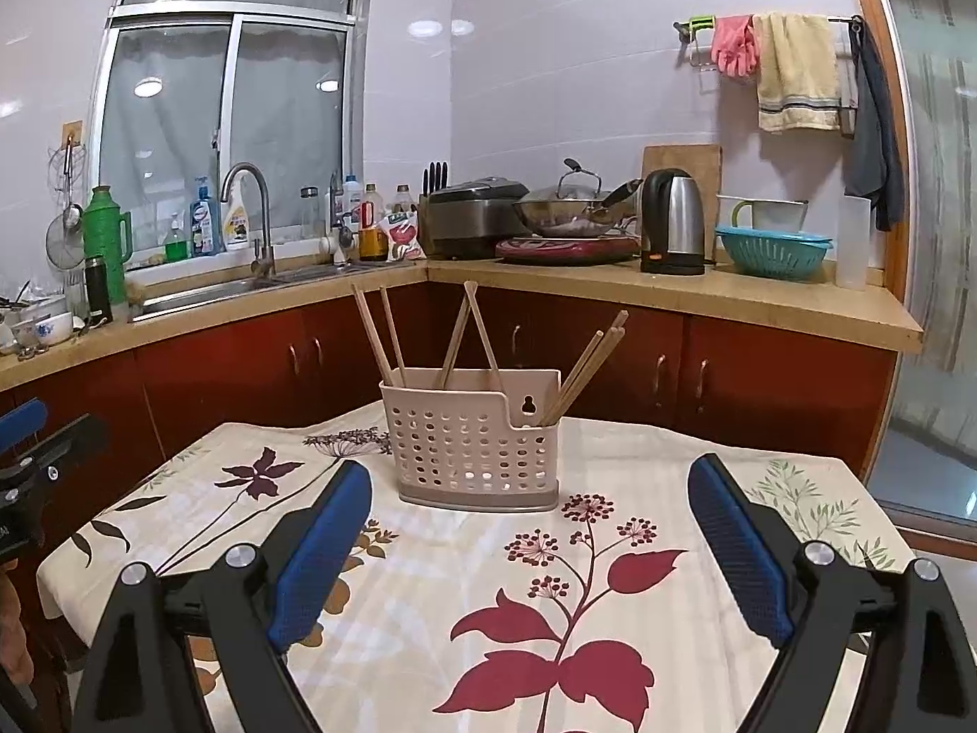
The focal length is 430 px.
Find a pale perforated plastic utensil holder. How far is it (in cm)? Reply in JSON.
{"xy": [468, 446], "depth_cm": 43.3}
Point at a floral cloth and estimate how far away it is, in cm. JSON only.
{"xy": [582, 644], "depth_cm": 28.2}
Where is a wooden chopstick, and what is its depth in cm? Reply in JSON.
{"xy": [402, 373], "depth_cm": 47.4}
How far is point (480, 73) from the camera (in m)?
1.57
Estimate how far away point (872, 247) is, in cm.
83.8
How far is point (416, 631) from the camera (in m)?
0.29
